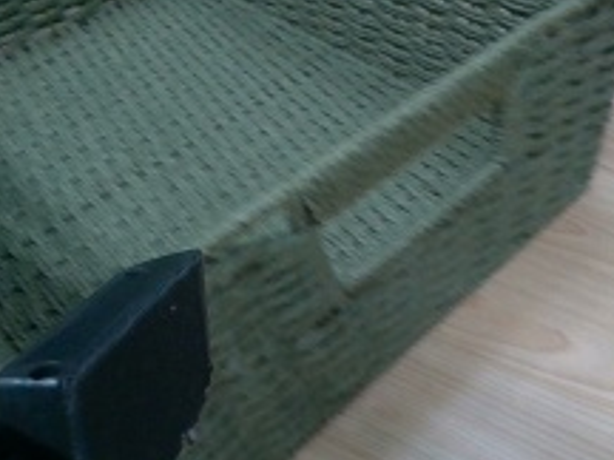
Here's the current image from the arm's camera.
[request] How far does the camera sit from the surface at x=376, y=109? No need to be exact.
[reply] 0.36 m
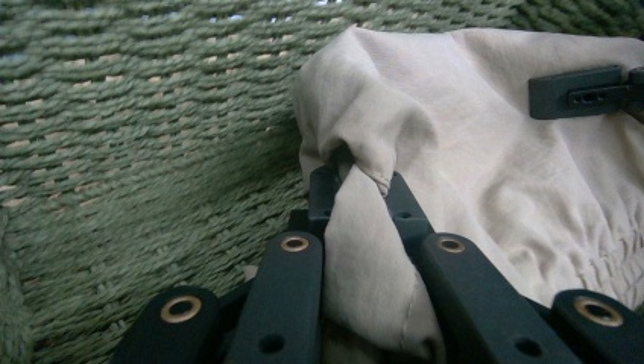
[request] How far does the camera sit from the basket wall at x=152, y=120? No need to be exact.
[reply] 0.15 m
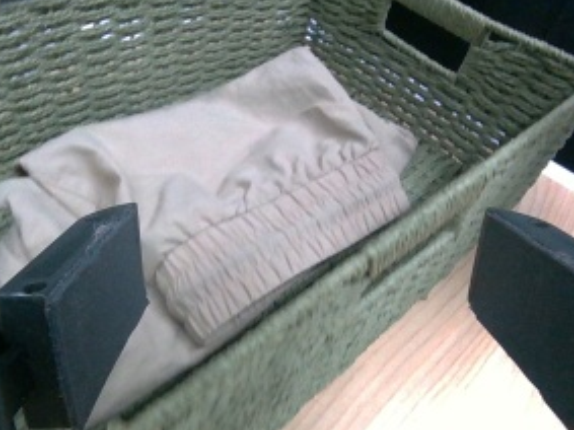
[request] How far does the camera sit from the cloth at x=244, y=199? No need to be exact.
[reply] 0.27 m
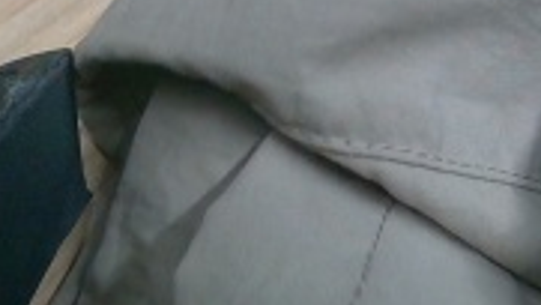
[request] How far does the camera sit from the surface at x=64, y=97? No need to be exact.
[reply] 0.08 m
